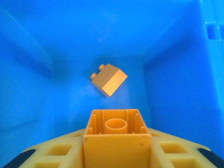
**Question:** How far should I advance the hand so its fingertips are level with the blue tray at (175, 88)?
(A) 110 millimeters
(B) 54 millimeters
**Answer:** (B) 54 millimeters

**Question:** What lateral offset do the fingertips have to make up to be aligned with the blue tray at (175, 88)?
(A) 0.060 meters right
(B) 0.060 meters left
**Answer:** (A) 0.060 meters right

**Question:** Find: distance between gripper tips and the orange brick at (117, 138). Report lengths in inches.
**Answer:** 1.2 inches

